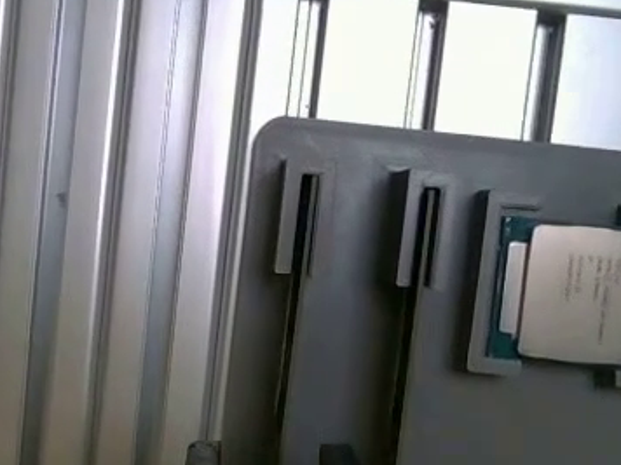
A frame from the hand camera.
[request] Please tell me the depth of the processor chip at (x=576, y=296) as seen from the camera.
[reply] I'd say 0.223 metres.
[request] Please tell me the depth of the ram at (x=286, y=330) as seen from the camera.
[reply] I'd say 0.225 metres.
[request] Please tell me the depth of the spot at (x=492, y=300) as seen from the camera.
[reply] I'd say 0.224 metres.
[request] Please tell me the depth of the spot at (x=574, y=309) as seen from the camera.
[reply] I'd say 0.223 metres.
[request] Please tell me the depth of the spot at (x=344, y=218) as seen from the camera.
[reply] I'd say 0.229 metres.
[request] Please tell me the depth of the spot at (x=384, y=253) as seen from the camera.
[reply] I'd say 0.229 metres.
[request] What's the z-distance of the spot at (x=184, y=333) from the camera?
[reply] Close to 0.230 metres.
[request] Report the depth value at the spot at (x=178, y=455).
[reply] The depth is 0.229 metres.
